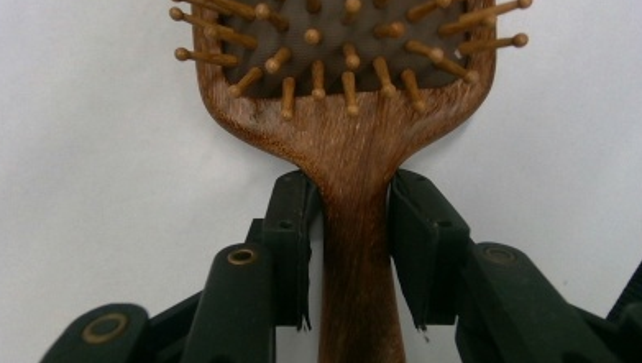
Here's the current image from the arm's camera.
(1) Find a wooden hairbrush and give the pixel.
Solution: (352, 105)
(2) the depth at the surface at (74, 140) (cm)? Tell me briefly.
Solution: Approximately 11.1cm.
